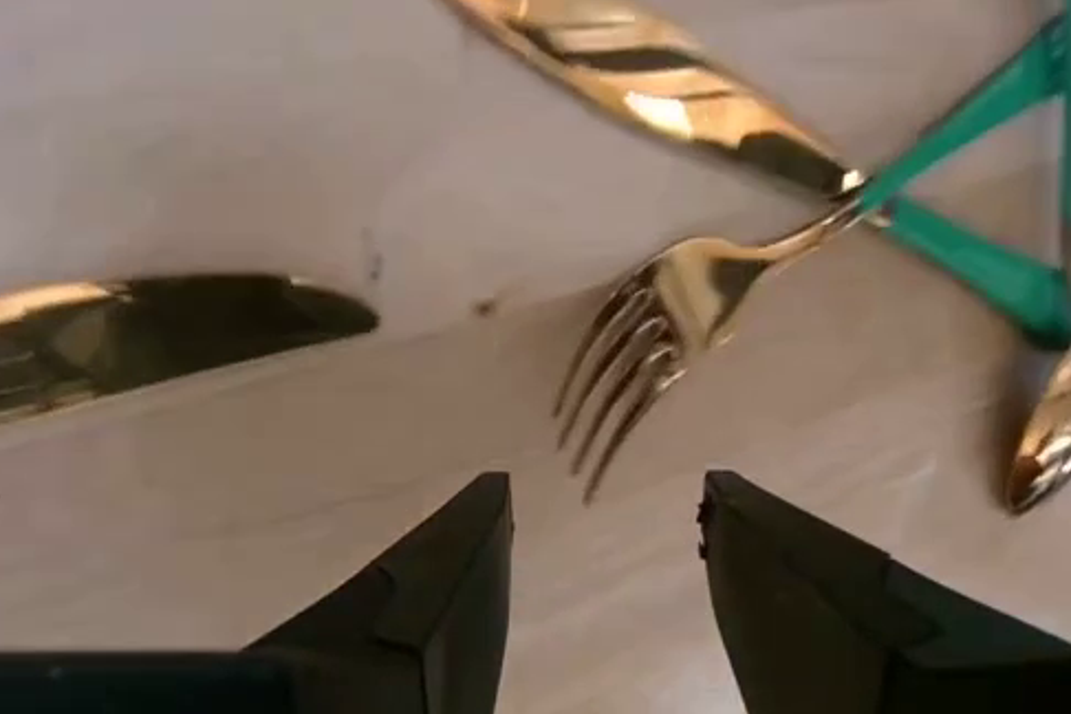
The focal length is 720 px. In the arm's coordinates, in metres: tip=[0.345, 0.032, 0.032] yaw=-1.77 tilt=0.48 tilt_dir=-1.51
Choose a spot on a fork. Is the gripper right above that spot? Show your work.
Fork: pixel (673, 331)
Spot straight below the gripper: (499, 439)
Gap right in the image ≈ 0.041 m
Gap up in the image ≈ 0.019 m
Image right, in the arm's axes = (cos(yaw), sin(yaw)) = (cos(-1.77), sin(-1.77)) = (-0.198, -0.980)
Image up, in the arm's axes = (-sin(yaw), cos(yaw)) = (0.980, -0.198)
Move = gap right · image right + gap up · image up = 0.041 · (-0.198, -0.980) + 0.019 · (0.980, -0.198) = (0.011, -0.044) m
Goal = tip + move = (0.345, 0.032) + (0.011, -0.044) = (0.356, -0.012) m
Length of the move = √(0.011² + (-0.044)²) = 0.045 m
Lined up (within 0.02 m)? 0.045 ≥ 0.02, so no
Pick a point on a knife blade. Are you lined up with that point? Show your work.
Knife blade: pixel (87, 358)
Spot straight below the gripper: (499, 439)
Gap right in the image ≈ -0.069 m
Gap up in the image ≈ 0.022 m
Image right, in the arm's axes = (cos(yaw), sin(yaw)) = (cos(-1.77), sin(-1.77)) = (-0.198, -0.980)
Image up, in the arm's axes = (-sin(yaw), cos(yaw)) = (0.980, -0.198)
Move = gap right · image right + gap up · image up = -0.069 · (-0.198, -0.980) + 0.022 · (0.980, -0.198) = (0.035, 0.063) m
Goal = tip + move = (0.345, 0.032) + (0.035, 0.063) = (0.380, 0.095) m
Length of the move = √(0.035² + 0.063²) = 0.072 m
Lined up (within 0.02 m)? 0.072 ≥ 0.02, so no
